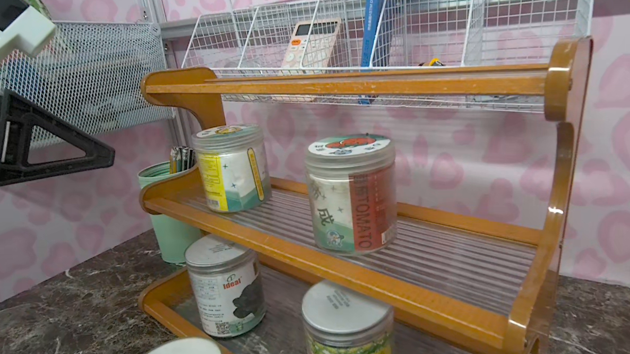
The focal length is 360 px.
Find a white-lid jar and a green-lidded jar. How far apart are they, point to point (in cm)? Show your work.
White-lid jar: at (347, 322), depth ≈ 30.4 cm
Green-lidded jar: at (351, 163), depth ≈ 29.3 cm
Gap across the image ≈ 12.5 cm
Depth gap = 30.4 − 29.3 = 1.1 cm
Straight-line distance = √(gap across the image² + depth gap²) = √(12.5² + 1.1²) = 12.5 cm
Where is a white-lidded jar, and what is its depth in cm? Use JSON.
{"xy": [223, 269], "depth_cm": 41.7}
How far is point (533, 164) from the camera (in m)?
0.544
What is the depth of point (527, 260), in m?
0.293
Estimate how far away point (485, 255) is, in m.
0.308
